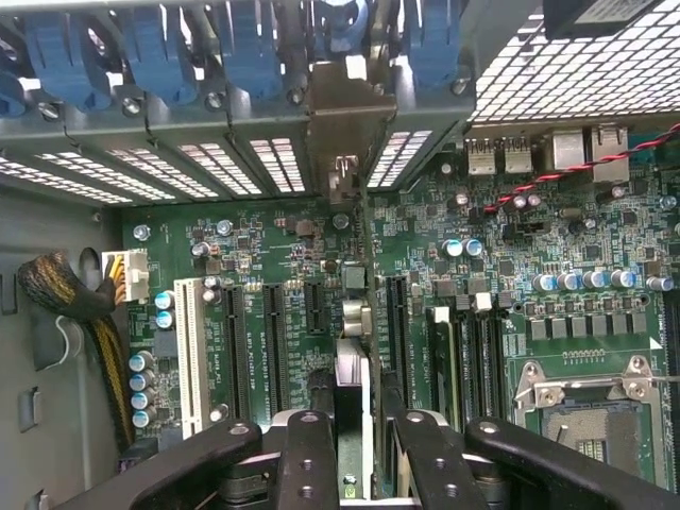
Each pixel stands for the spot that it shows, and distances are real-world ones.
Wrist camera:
How far do you reckon the spot at pixel (564,21) is from the spot at pixel (147,137)?
approx 10.0 cm
is the spot at pixel (540,397) more distant from the lens than the spot at pixel (34,350)
Write 1 for yes and 0 for no.
1
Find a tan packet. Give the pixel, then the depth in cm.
I can't find the tan packet in this picture.
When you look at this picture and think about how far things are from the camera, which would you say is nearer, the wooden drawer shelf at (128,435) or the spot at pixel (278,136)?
I don't see a wooden drawer shelf.
How far does the camera sit from the green motherboard at (265,244)?
Roughly 21.3 cm from the viewpoint.
